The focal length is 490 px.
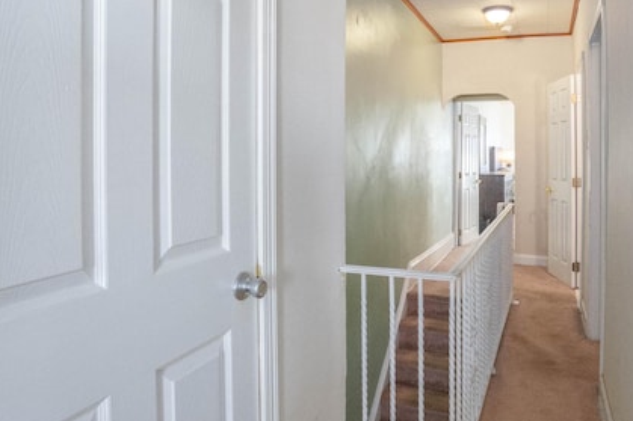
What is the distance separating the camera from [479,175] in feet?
23.6

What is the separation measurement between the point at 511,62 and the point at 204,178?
4.97 metres

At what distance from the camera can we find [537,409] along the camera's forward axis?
8.13ft

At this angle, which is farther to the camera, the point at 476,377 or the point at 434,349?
the point at 434,349

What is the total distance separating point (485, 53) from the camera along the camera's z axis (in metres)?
5.33

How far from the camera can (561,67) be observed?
497cm

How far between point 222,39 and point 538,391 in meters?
2.50

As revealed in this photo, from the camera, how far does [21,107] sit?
0.78 m

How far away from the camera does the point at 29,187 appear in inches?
31.6

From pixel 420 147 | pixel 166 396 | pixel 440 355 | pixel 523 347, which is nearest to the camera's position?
pixel 166 396

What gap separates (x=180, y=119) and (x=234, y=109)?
0.66ft

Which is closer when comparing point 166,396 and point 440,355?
point 166,396

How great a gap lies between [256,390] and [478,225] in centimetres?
610

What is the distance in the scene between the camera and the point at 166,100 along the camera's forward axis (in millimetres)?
1031

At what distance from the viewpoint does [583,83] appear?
338 centimetres

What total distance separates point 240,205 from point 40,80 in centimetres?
57

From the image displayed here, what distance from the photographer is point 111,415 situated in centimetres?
95

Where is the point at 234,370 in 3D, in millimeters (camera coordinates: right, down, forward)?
(-198, 400, 1302)

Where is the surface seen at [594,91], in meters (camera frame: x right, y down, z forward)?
(1.88, -0.80, 3.06)

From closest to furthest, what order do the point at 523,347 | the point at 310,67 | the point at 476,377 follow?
the point at 310,67, the point at 476,377, the point at 523,347

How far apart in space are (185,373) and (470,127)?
20.7ft

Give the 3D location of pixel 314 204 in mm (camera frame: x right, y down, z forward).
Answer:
(0, -23, 1684)

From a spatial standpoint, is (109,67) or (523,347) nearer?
(109,67)
